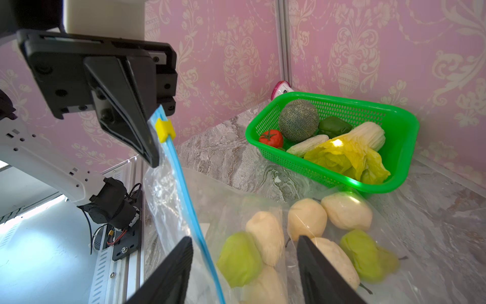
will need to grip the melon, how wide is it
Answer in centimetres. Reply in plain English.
Something like 10.9 centimeters.
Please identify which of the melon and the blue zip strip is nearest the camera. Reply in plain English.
The blue zip strip sits closer.
